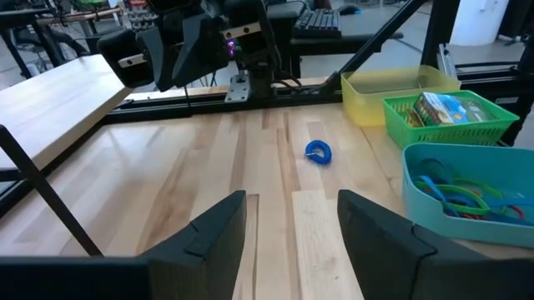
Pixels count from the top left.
the green basket located at (x=481, y=132) lateral offset from jaws = Right 0.278 meters.
the green basket located at (x=481, y=132) distance from lens = 0.366 meters.
jaw tip to the teal tray located at (x=499, y=166) distance = 0.322 meters.
